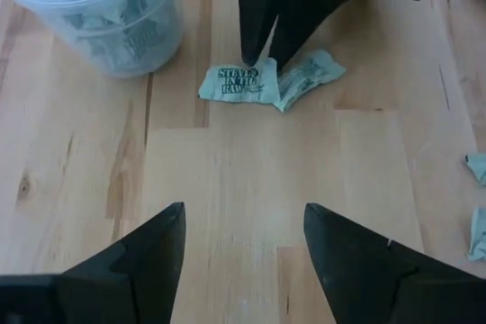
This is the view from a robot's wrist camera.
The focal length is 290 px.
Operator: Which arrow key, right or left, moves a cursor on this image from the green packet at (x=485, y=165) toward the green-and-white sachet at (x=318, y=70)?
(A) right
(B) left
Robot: (B)
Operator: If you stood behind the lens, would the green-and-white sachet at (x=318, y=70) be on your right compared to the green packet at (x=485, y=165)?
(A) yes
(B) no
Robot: (B)
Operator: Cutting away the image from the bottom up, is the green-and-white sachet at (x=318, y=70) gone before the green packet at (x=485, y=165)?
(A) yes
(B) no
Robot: (B)
